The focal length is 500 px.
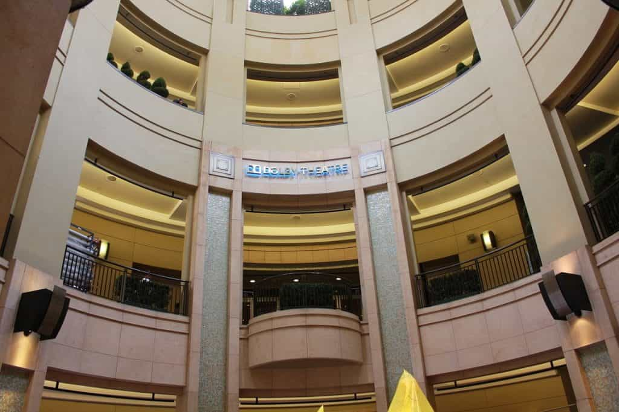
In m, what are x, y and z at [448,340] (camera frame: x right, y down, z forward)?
(2.86, 2.76, 10.21)

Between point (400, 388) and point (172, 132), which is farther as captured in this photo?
point (172, 132)

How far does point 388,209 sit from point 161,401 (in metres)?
6.72

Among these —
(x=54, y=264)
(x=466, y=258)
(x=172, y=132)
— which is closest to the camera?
(x=54, y=264)

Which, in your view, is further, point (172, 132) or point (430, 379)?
point (172, 132)

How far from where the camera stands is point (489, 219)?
50.1ft

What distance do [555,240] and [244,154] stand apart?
24.6 feet

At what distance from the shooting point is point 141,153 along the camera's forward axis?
11.3 m

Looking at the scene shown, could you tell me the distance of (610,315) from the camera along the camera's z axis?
7.58 metres

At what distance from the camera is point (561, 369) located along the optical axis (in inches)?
461

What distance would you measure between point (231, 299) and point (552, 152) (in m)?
7.19

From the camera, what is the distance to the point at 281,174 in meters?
12.8

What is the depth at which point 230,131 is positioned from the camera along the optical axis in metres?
13.0

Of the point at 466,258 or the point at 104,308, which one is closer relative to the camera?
the point at 104,308

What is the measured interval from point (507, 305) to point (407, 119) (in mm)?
5386

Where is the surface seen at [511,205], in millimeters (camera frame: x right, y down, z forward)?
(6051, -9, 14883)

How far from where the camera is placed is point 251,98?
54.2ft

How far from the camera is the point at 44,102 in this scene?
9.04m

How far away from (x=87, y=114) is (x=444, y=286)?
8393 millimetres

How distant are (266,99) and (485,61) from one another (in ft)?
24.4

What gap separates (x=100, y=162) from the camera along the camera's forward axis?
1084cm

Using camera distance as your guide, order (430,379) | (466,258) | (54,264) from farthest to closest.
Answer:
(466,258) > (430,379) > (54,264)

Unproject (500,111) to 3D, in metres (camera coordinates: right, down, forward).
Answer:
(4.09, -2.03, 10.66)
